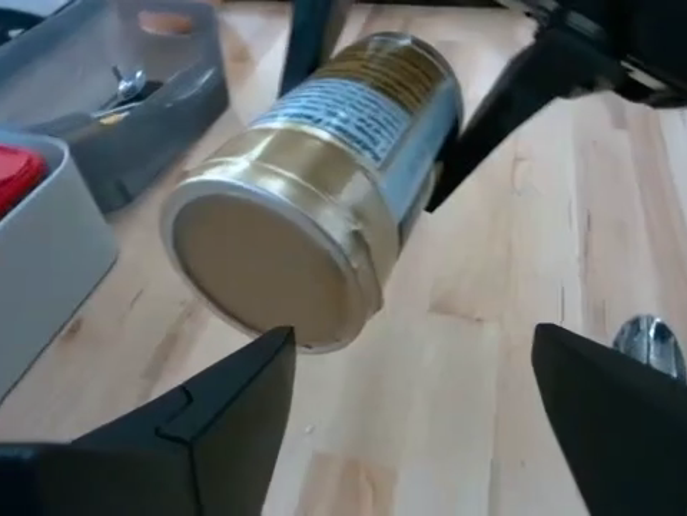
- What distance is there between point (x=88, y=181) and the gold lid at (x=278, y=273)? Answer in a sentence.
- The segment joining point (x=88, y=181) and the gold lid at (x=278, y=273) has a length of 0.270 m.
- Given point (x=212, y=138) and point (x=467, y=364), return the one closer to the camera. Answer in a sentence.
- Of point (x=212, y=138) and point (x=467, y=364), the shallower in depth is point (x=467, y=364).
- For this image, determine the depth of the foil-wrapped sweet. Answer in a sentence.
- This image doesn't seem to have a foil-wrapped sweet in it.
